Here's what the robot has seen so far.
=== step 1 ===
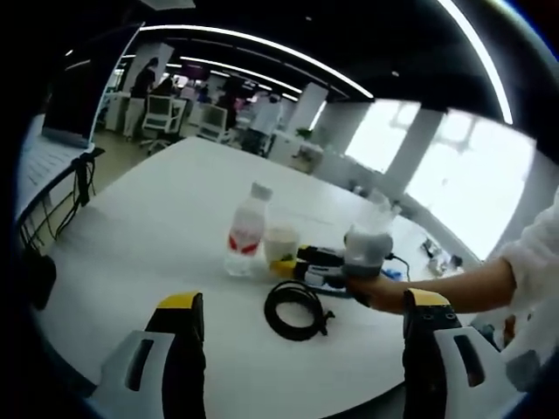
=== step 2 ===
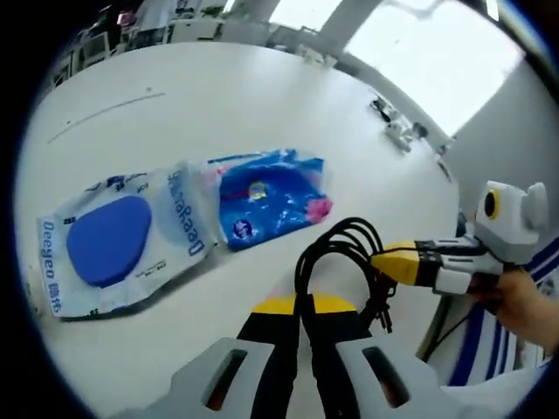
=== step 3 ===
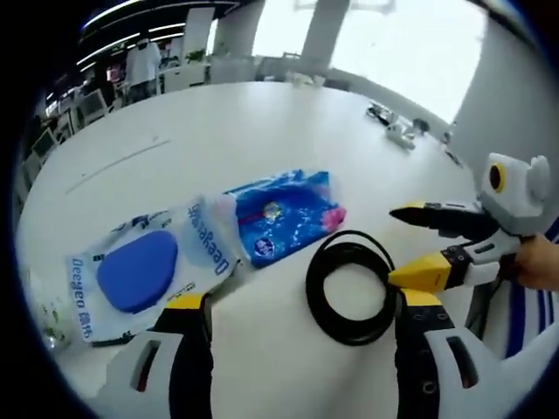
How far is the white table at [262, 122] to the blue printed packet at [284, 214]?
30 centimeters
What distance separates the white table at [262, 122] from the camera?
40 centimeters
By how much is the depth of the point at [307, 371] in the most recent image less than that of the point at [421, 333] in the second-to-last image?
8 centimeters
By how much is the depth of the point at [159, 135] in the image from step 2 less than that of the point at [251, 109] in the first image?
227 centimeters
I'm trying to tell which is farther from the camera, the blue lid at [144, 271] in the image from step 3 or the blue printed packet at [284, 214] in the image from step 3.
The blue printed packet
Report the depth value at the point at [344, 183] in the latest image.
29 centimeters
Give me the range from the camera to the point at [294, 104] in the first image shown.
503 centimeters
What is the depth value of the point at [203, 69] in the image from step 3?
190 centimeters
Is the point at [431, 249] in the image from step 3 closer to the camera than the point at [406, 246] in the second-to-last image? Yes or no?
No
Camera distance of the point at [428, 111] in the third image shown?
139 centimeters
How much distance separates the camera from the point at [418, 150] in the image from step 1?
262 centimeters
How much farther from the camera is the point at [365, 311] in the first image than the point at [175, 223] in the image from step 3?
19 centimeters
